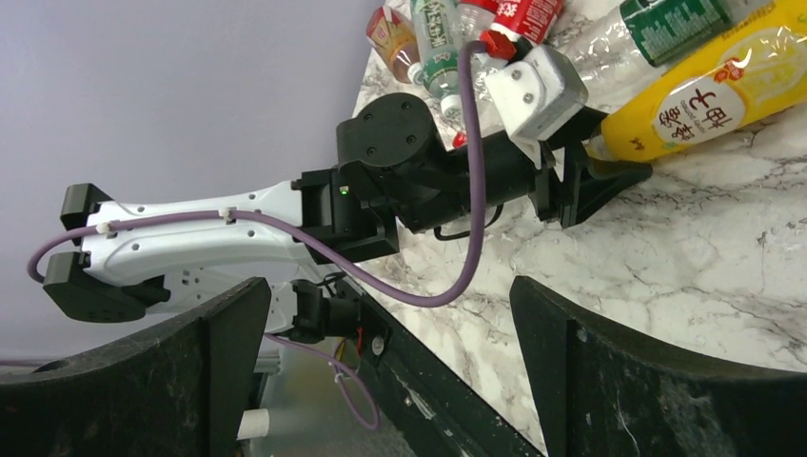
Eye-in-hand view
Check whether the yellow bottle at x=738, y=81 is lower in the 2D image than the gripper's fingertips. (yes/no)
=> No
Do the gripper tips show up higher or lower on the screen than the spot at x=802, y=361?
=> Higher
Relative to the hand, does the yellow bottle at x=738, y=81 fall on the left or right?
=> Right
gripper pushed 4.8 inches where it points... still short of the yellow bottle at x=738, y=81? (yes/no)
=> Yes
